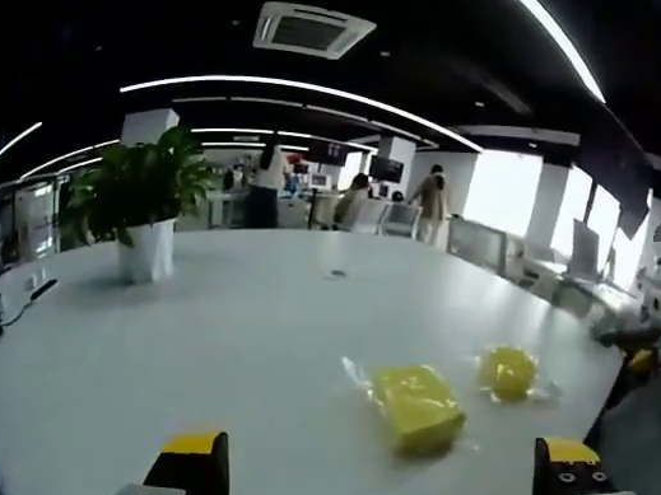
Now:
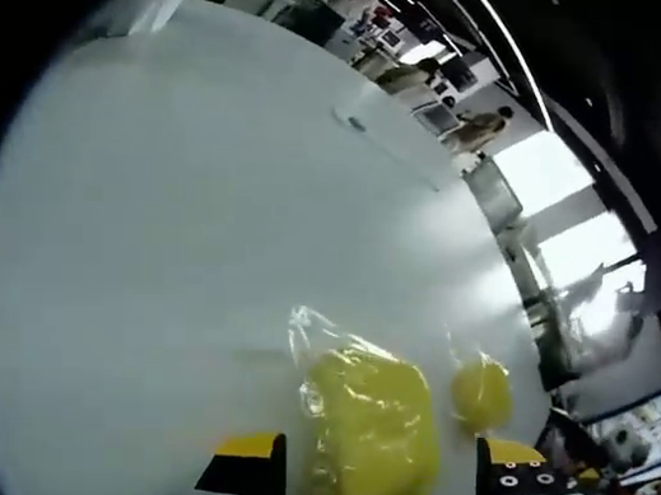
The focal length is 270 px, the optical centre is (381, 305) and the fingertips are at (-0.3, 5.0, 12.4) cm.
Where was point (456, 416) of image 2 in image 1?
[484, 389]
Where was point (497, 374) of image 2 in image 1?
[511, 352]
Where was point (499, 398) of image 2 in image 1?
[521, 365]
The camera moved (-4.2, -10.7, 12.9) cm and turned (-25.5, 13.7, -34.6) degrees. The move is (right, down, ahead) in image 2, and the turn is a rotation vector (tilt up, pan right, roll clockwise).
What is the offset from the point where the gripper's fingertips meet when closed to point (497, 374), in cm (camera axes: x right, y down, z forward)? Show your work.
Match in image 1: (511, 352)
Lens distortion: large, but it mostly cancels out here
Without the rotation = (511, 352) rotated by (25.5, -13.7, 34.6) degrees = (429, 279)
Disparity in y = 279 - 374 = -95 px
Pixels from centre = 279 - 305 = -26 px
Depth = (focal length * move down - pixels from centre * move ahead) / disparity = (270 * (-10.7) - (-26) * 12.9) / (-95) = (-2889 - (-335.4)) / (-95) = -2553.6 / (-95) = 26.9 cm
Right of the camera ~ 12.7 cm
Down from the camera ~ 7.5 cm
Offset = (right, down, depth) - fingertips = (12.7, 7.5, 26.9) - (-0.3, 5.0, 12.4) = (13.0, 2.5, 14.5) cm
Between the fingers? no
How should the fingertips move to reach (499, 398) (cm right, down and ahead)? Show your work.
Match in image 1: (521, 365)
Lens distortion: large, but it mostly cancels out here
Without the rotation = (521, 365) rotated by (25.5, -13.7, 34.6) degrees = (428, 293)
Disparity in y = 293 - 398 = -105 px
Pixels from centre = 293 - 305 = -12 px
Depth = (focal length * move down - pixels from centre * move ahead) / disparity = (270 * (-10.7) - (-12) * 12.9) / (-105) = (-2889 - (-154.8)) / (-105) = -2734.2 / (-105) = 26.0 cm
Right of the camera ~ 12.9 cm
Down from the camera ~ 10.1 cm
Offset = (right, down, depth) - fingertips = (12.9, 10.1, 26.0) - (-0.3, 5.0, 12.4) = (13.2, 5.1, 13.6) cm
Between the fingers? no
